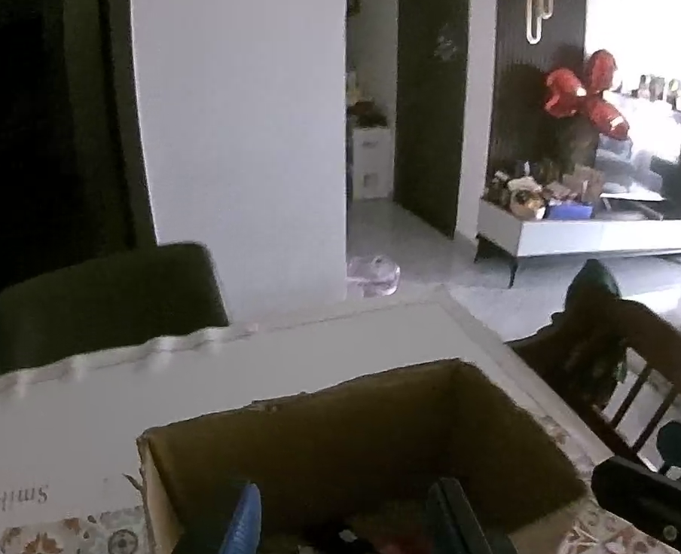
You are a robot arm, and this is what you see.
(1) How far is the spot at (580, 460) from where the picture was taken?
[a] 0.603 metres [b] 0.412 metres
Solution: b
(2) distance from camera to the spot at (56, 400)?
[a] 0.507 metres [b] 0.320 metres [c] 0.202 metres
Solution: a
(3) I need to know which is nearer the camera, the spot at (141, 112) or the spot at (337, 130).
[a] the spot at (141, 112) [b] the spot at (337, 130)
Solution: a
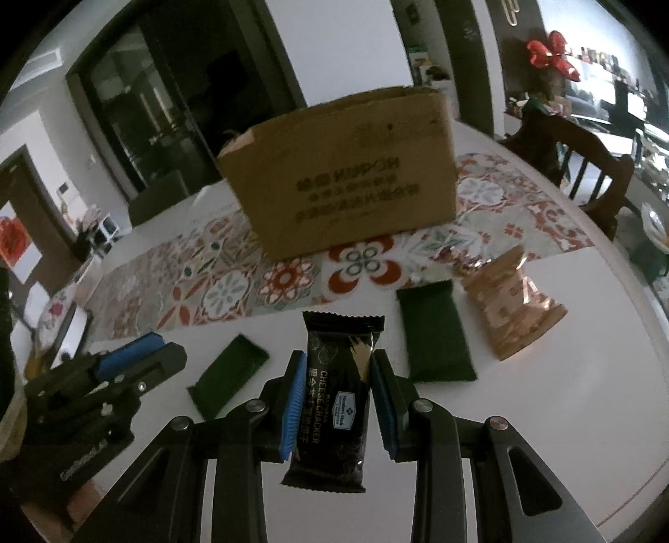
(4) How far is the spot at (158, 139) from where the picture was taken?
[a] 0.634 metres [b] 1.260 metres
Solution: b
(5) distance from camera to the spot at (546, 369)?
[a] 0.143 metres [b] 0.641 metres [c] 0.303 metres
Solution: a
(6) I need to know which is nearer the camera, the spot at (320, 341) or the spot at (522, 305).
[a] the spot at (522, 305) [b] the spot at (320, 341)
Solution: b
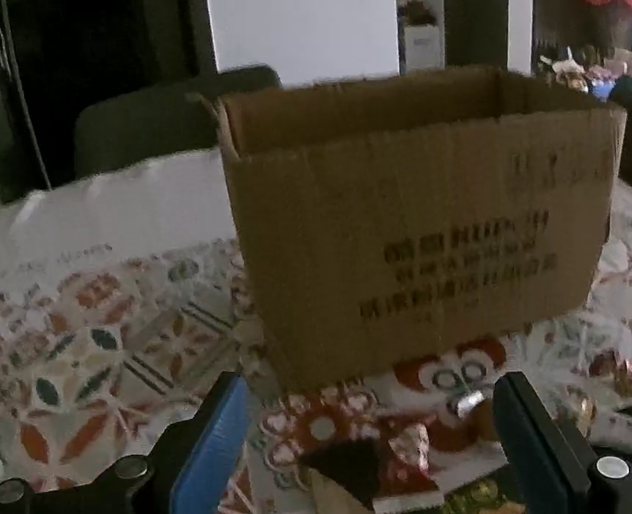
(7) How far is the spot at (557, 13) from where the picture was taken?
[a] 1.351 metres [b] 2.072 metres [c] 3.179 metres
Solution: b
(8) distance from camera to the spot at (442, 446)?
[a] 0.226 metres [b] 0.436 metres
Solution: a
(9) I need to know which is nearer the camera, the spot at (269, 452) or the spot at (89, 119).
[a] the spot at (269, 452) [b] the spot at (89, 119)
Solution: a
